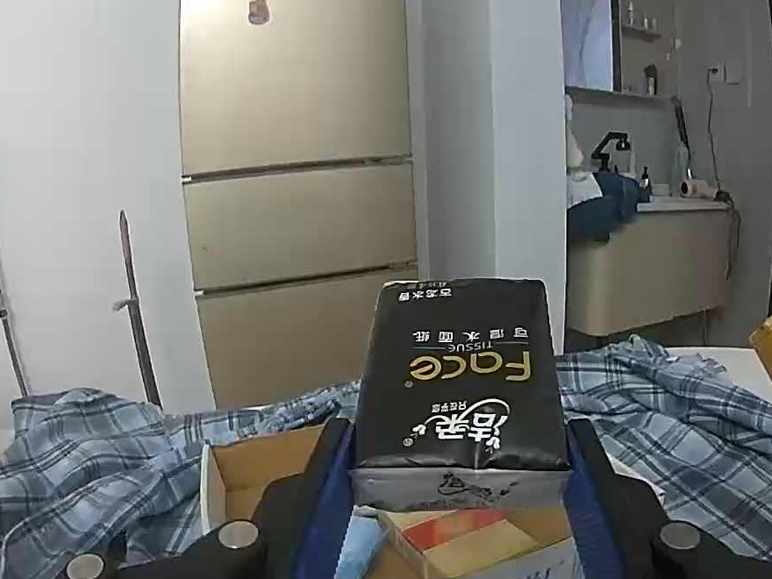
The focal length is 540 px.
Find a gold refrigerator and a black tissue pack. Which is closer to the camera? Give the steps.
Gold refrigerator: at (295, 94), depth ≈ 106.9 cm
Black tissue pack: at (461, 422), depth ≈ 11.0 cm
Comparison: 11.0 < 106.9
Answer: black tissue pack
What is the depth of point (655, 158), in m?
2.180
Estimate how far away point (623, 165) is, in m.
2.030
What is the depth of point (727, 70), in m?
1.929
